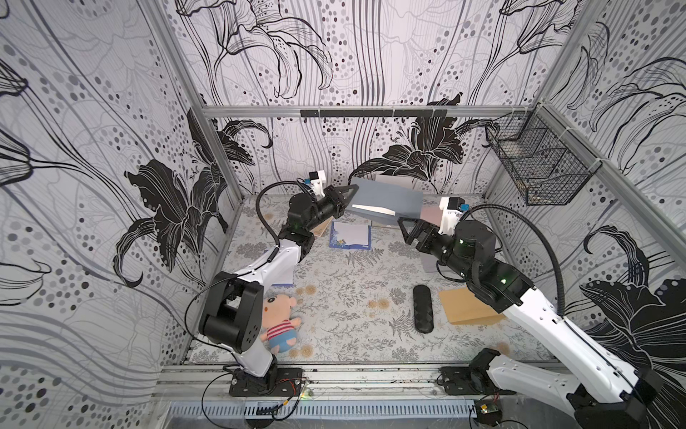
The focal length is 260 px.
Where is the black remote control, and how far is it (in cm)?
(422, 293), 90.7 cm
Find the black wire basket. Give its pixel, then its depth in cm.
(539, 154), 91.2 cm
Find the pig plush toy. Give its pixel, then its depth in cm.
(279, 334), 78.1 cm
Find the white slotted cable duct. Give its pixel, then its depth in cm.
(173, 407), 72.1 cm
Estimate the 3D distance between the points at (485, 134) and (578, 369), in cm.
81.8
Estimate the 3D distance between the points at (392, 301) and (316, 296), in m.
0.270
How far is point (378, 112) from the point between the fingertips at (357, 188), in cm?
34.3
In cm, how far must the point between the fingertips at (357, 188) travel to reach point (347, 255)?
34.6
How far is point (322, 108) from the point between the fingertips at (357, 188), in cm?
36.4
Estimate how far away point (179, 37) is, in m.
0.770
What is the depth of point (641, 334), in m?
0.613
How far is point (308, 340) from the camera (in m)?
0.830
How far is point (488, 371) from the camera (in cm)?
63.1
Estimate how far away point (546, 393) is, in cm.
50.9
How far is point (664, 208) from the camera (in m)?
0.566
